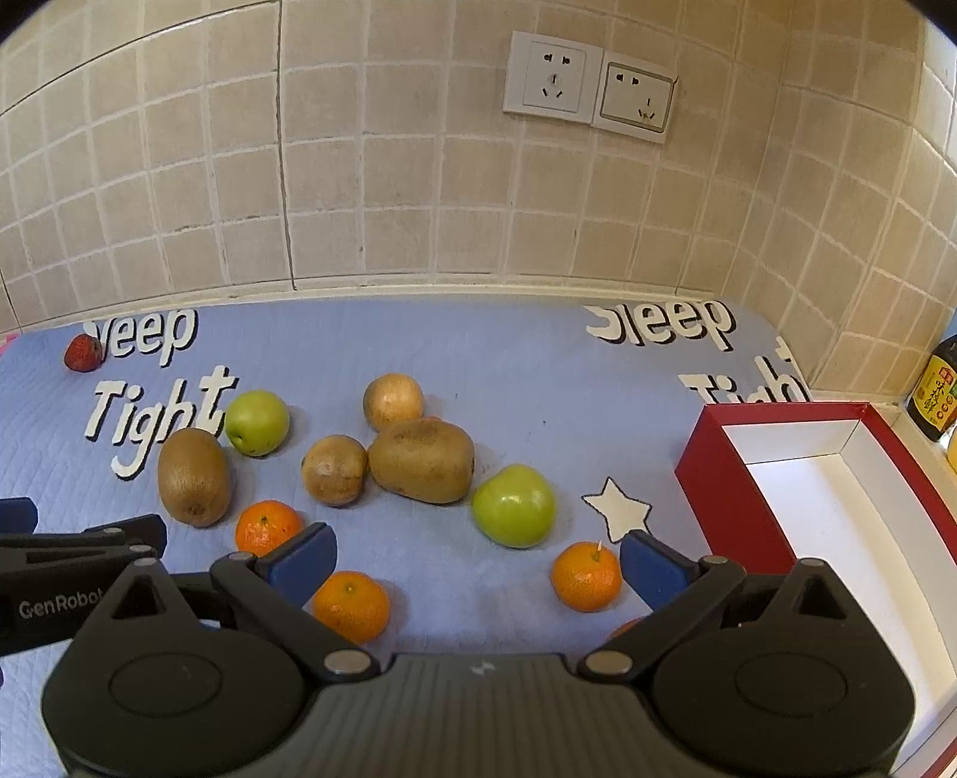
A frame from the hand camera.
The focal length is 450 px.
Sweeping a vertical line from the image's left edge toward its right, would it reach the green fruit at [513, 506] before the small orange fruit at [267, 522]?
no

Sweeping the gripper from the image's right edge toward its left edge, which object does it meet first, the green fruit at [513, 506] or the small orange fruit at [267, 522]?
the green fruit

